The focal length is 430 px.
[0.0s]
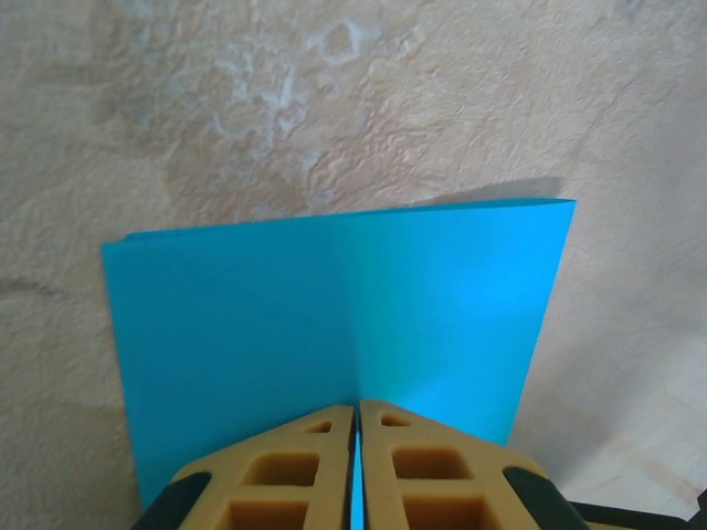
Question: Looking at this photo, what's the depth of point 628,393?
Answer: 19 cm

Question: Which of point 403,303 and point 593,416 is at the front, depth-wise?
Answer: point 403,303

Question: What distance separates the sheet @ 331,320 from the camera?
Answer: 8 cm

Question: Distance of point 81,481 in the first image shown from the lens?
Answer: 7 cm

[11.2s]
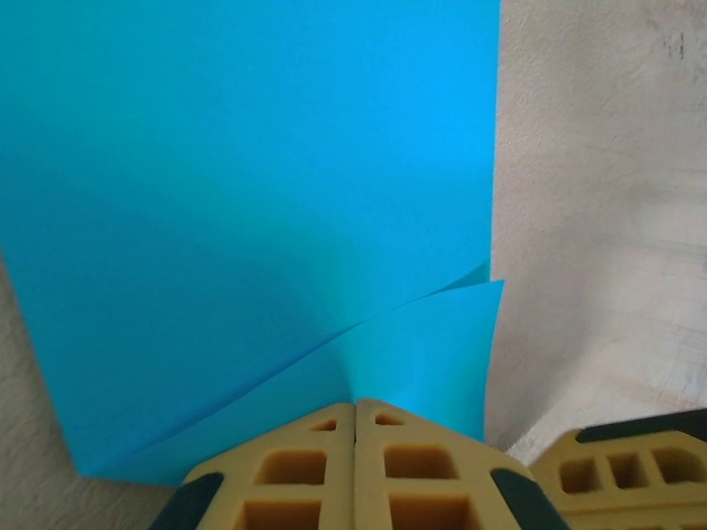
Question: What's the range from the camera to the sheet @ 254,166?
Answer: 7 cm

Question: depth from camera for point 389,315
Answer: 9 cm

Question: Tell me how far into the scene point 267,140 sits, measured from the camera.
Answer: 7 cm

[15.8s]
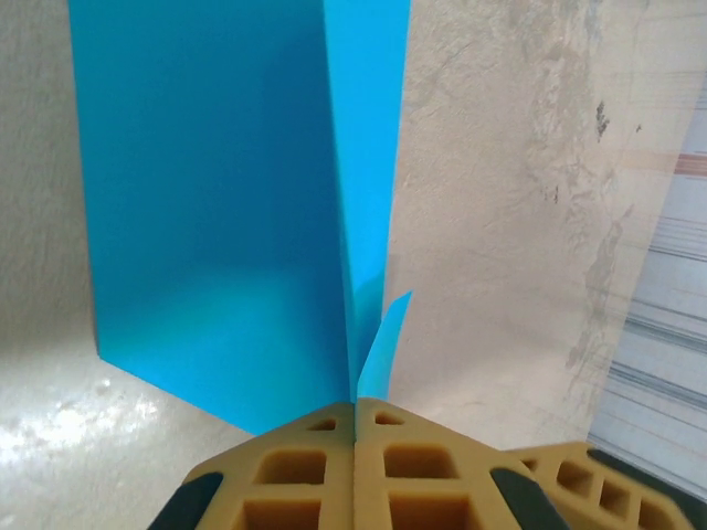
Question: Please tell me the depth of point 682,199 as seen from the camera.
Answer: 55 cm

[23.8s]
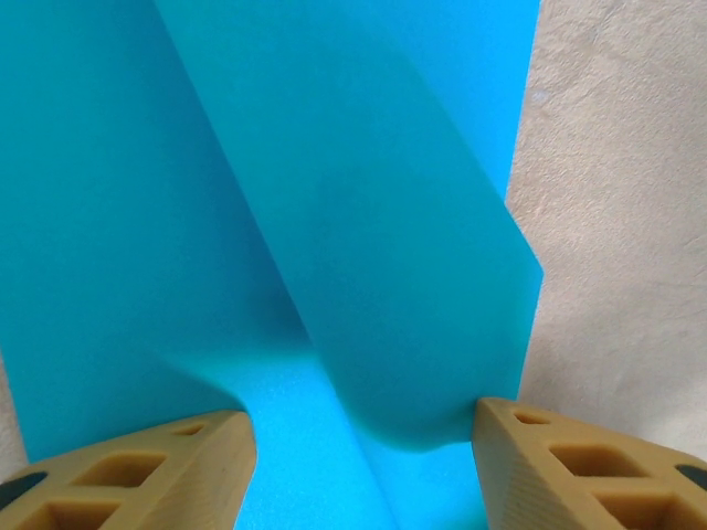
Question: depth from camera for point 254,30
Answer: 7 cm

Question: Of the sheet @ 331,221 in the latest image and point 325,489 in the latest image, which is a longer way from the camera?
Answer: point 325,489 in the latest image

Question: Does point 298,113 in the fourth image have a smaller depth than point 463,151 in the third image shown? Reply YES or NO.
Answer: YES

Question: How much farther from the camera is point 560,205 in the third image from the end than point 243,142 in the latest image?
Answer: 7 cm

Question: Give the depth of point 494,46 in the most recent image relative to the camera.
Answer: 9 cm

